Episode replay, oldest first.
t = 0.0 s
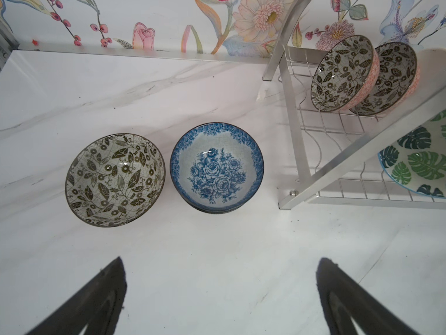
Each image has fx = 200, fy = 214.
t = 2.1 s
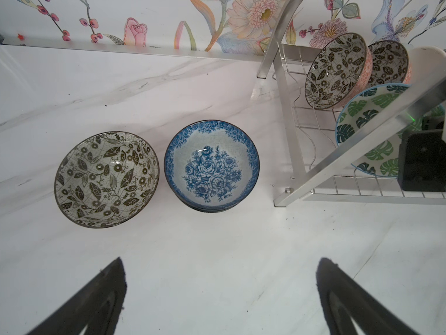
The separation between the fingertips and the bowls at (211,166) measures 20 centimeters.
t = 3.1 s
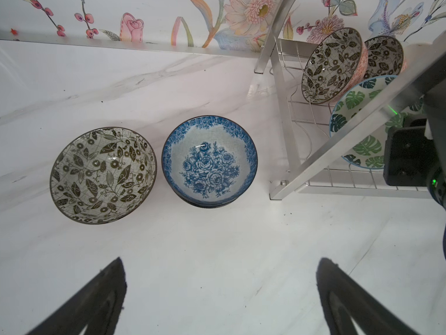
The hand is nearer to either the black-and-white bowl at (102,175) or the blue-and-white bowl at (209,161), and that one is the blue-and-white bowl.
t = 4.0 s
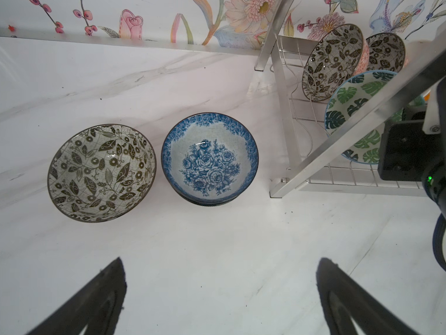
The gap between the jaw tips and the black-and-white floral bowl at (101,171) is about 24 centimeters.
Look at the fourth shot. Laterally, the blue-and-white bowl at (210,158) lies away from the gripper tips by 2 centimeters to the left.
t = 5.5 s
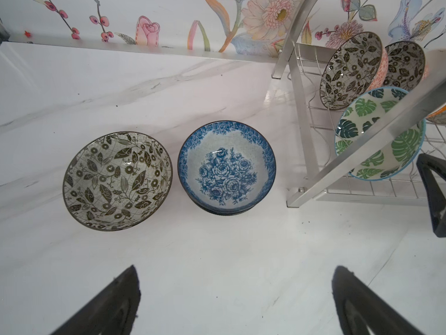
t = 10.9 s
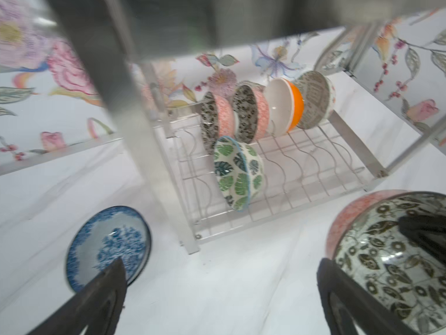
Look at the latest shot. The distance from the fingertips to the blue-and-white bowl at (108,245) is 31 centimeters.
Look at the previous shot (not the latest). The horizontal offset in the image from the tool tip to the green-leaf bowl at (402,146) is 21 centimeters to the right.
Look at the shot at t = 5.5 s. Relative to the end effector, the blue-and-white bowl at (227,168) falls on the left.
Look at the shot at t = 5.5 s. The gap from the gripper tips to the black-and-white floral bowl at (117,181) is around 24 centimeters.
